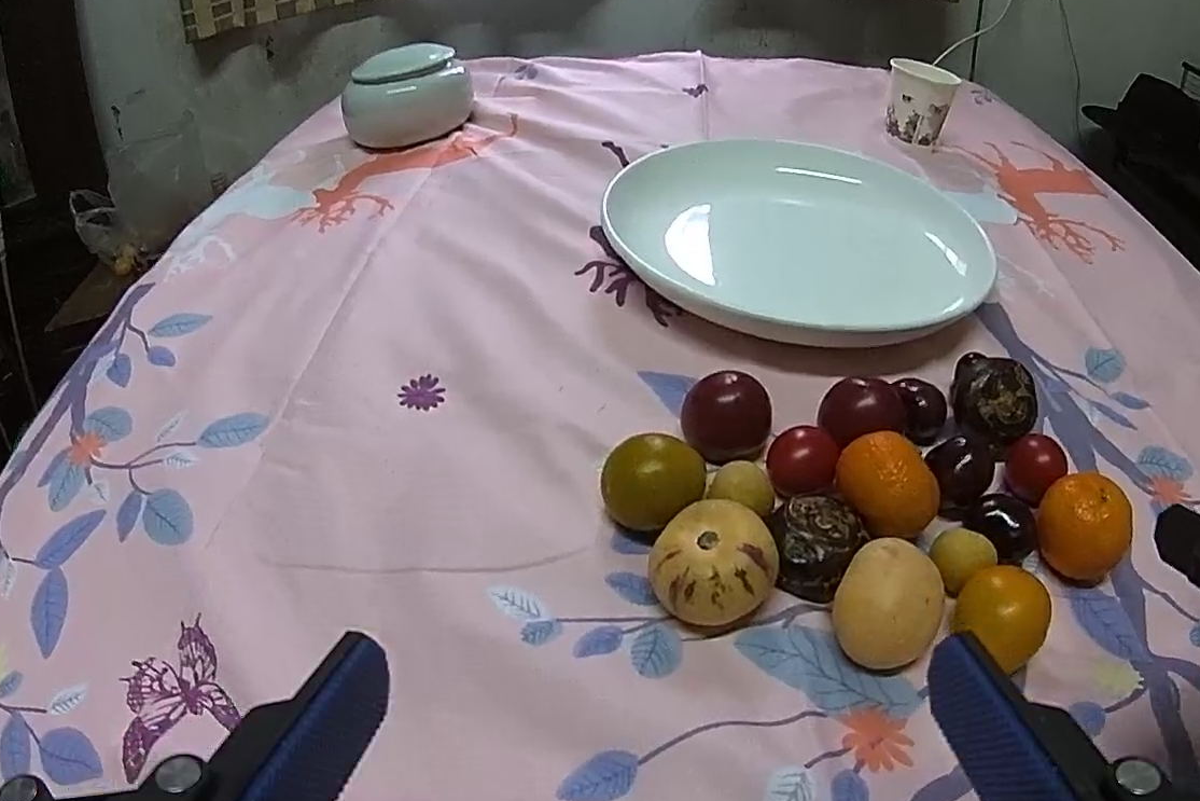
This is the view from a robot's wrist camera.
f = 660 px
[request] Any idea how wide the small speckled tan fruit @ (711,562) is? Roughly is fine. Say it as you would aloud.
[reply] Four centimetres
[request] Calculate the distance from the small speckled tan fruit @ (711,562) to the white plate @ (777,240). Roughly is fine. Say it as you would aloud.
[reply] Twenty-seven centimetres
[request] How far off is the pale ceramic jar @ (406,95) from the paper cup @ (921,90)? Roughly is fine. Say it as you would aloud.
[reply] Forty-eight centimetres
